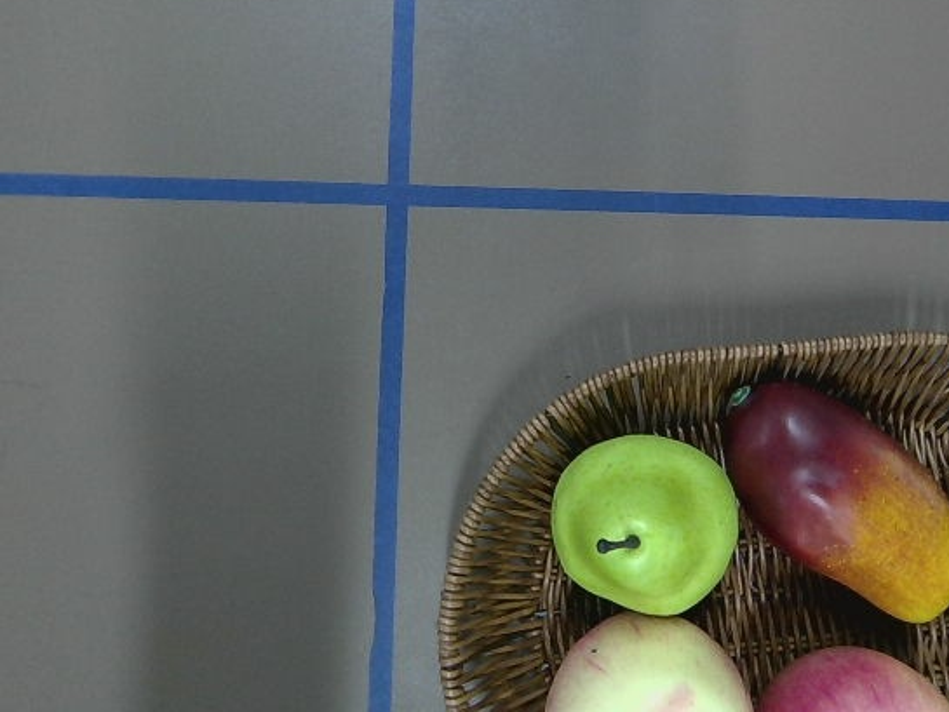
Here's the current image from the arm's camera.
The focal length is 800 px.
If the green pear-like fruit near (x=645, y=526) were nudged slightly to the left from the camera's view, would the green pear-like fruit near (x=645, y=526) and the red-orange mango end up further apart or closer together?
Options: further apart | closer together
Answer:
further apart
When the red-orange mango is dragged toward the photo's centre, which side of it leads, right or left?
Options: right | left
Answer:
left
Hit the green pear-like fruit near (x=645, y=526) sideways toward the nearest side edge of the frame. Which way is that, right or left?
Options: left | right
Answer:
right
